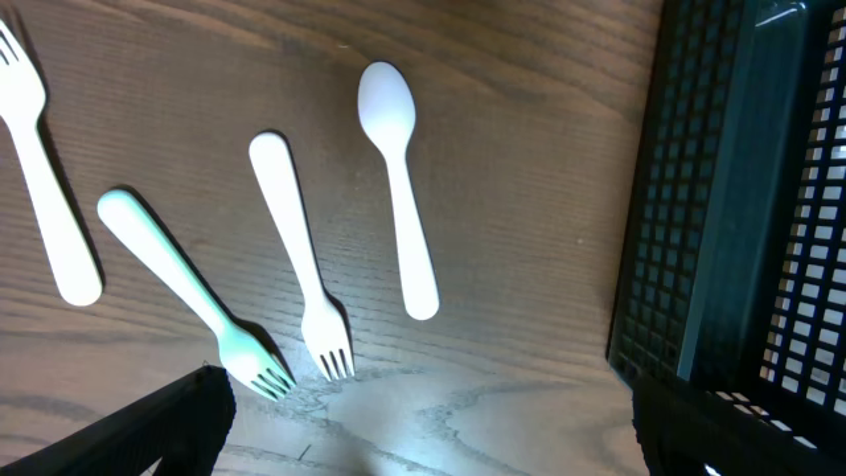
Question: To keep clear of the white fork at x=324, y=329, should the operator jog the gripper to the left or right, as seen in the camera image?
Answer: right

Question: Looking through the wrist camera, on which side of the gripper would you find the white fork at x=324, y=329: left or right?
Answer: left

